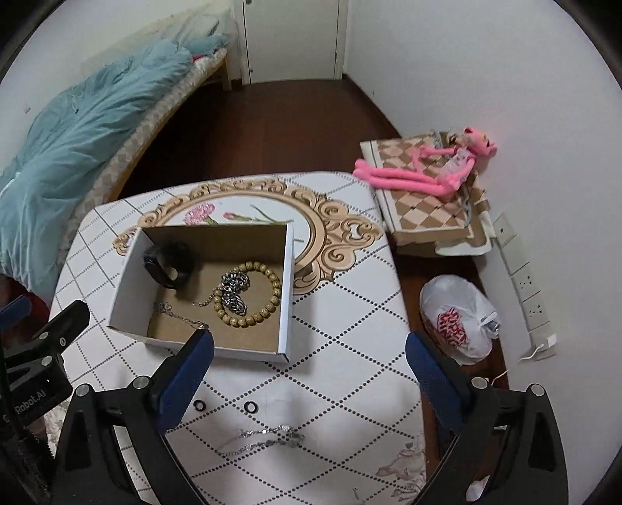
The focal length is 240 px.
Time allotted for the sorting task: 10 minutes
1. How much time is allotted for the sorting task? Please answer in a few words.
10 minutes
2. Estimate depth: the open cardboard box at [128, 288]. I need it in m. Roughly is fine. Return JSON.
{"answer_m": 0.20}
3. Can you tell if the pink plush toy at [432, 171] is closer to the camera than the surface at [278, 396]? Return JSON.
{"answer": false}
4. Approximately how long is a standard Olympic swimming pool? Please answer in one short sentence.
A standard Olympic swimming pool is 50 metres long.
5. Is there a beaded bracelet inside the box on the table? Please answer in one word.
Yes
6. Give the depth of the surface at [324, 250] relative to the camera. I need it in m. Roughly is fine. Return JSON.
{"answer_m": 0.29}
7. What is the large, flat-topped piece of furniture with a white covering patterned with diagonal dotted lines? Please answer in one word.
Table
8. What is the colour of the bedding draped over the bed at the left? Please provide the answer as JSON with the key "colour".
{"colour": "blue"}
